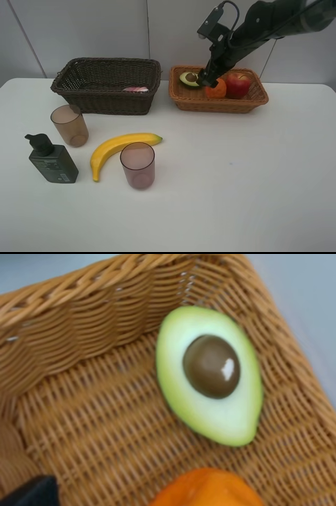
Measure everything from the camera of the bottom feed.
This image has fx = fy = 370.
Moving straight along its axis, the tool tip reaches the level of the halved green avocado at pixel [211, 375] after 9.0 centimetres.
